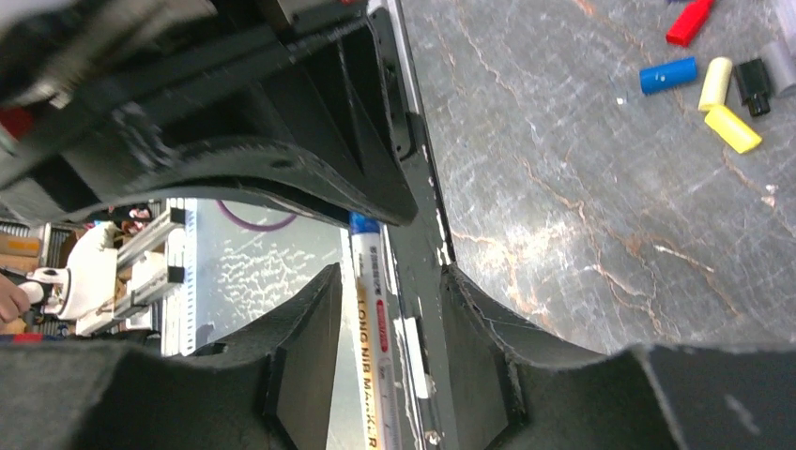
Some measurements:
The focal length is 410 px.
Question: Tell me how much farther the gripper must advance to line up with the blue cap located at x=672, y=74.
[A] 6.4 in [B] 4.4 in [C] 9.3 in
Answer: A

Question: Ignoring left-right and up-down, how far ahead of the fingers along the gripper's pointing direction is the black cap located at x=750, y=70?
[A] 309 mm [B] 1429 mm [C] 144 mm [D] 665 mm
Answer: C

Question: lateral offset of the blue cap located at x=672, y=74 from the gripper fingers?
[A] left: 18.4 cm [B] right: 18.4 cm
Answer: B

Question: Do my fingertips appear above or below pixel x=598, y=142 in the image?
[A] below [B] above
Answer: A

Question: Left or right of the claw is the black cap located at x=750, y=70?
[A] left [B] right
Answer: B

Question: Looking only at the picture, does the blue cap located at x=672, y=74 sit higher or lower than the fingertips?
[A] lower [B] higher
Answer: B

